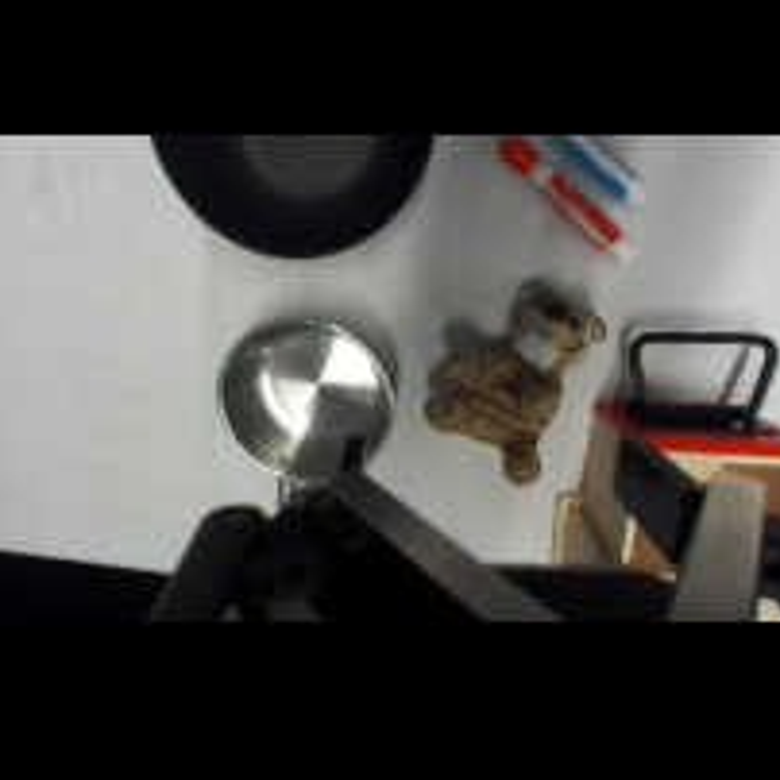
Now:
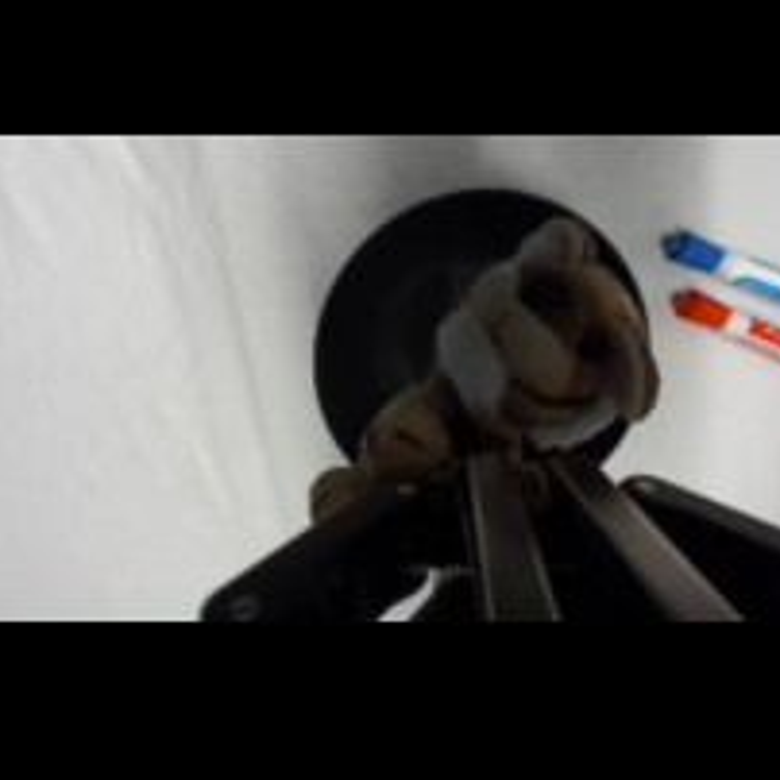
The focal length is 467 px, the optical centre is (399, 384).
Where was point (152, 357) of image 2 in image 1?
out of view
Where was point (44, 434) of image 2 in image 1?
out of view
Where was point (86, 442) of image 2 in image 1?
out of view
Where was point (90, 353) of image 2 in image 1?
out of view
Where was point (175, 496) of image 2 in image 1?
[26, 194]
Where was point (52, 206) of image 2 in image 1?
out of view
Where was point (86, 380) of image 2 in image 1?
out of view
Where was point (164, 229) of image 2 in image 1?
out of view
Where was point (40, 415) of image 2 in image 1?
out of view
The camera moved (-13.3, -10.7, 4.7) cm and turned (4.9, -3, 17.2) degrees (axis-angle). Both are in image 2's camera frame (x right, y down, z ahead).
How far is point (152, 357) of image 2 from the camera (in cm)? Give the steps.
Match in image 1: out of view, so can't triangulate
Estimated depth ≈ 31.1 cm
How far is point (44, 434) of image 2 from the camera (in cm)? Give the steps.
Match in image 1: out of view, so can't triangulate
Estimated depth ≈ 32.5 cm
